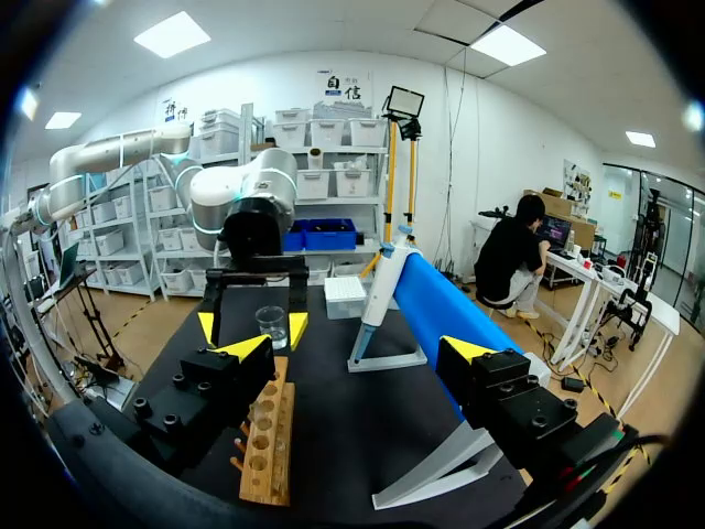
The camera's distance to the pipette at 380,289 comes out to 0.30 m.
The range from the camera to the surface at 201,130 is 1.47 m.
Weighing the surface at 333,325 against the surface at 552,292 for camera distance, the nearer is the surface at 333,325.
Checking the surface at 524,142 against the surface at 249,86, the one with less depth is the surface at 249,86.
